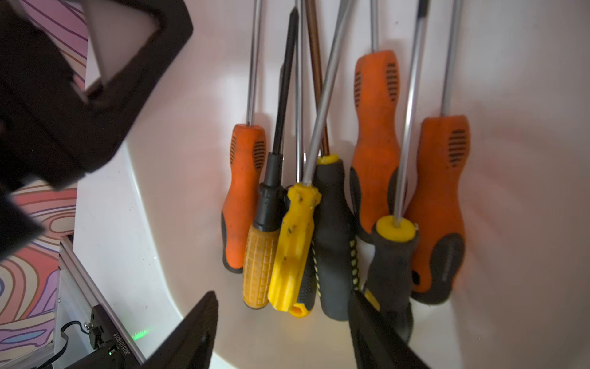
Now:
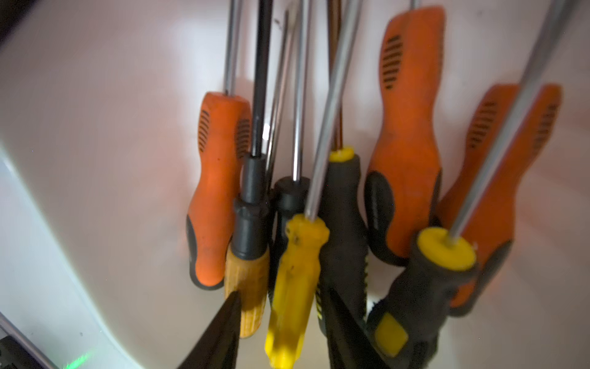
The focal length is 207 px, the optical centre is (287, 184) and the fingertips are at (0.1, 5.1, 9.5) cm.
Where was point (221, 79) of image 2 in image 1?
[245, 115]
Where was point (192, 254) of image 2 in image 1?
[224, 242]
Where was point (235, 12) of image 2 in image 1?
[253, 68]
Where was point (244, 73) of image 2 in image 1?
[260, 109]
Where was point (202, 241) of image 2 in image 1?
[231, 229]
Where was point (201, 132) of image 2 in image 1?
[231, 150]
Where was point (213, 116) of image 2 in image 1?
[238, 139]
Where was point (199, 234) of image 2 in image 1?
[228, 224]
